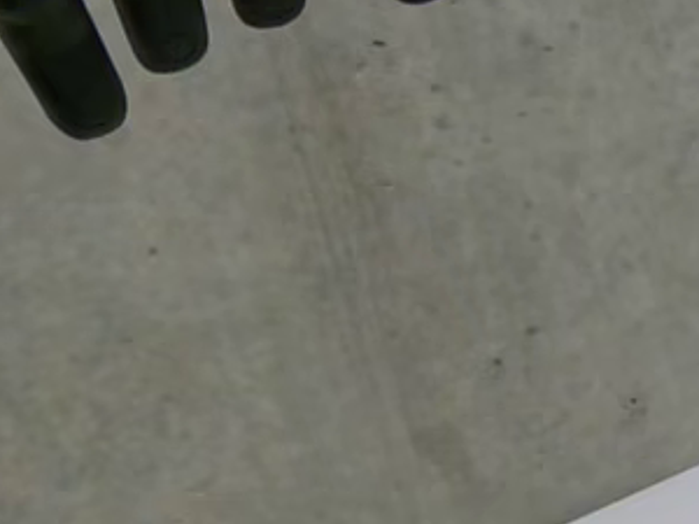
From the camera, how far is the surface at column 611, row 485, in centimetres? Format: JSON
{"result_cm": 77.2}
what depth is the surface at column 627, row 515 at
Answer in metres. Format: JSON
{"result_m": 0.729}
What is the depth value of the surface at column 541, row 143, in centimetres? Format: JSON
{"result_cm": 76.3}
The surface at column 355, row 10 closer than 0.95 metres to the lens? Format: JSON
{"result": true}
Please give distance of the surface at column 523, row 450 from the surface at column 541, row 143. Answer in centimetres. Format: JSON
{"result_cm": 25.9}
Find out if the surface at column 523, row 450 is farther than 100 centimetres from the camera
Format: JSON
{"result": false}
